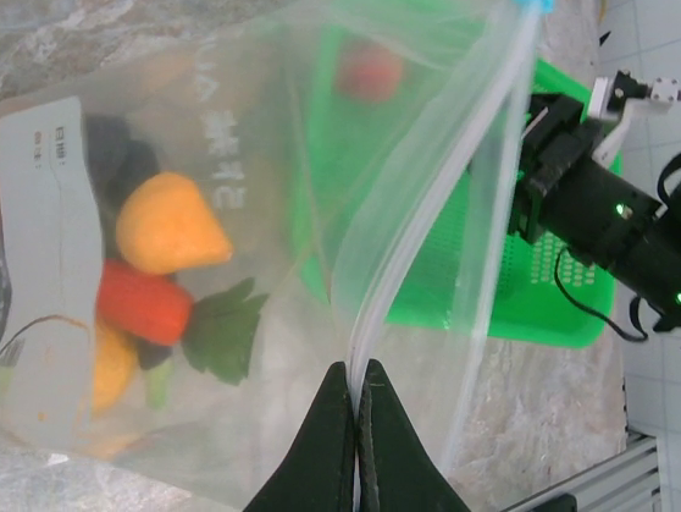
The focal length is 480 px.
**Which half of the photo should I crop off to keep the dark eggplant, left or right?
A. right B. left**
A

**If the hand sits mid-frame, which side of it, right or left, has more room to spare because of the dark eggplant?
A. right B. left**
A

